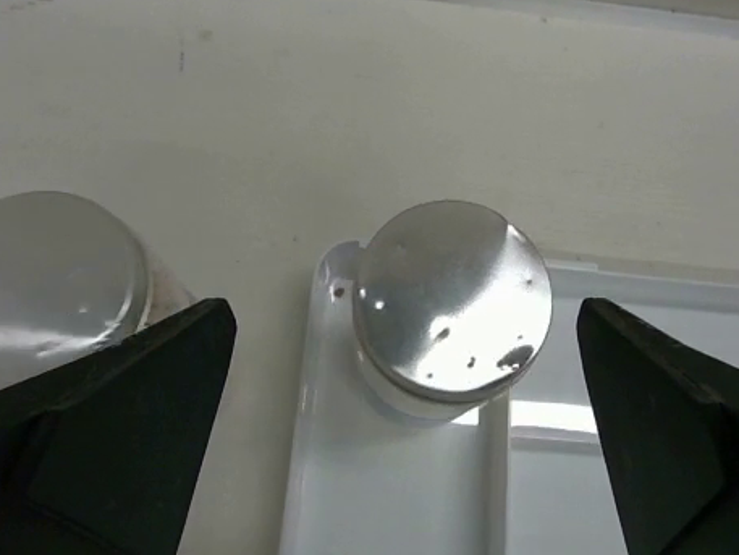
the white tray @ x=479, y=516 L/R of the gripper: Right
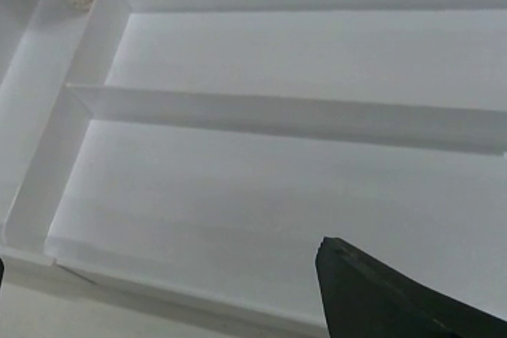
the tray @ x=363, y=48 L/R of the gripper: Right
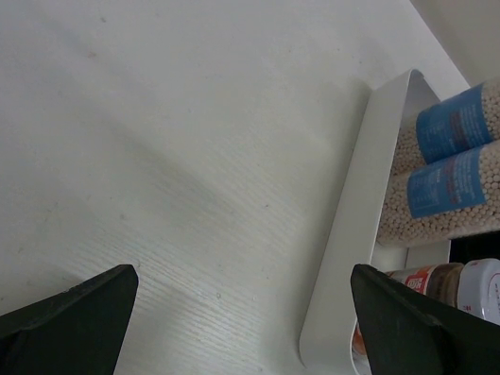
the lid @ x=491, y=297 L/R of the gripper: Right
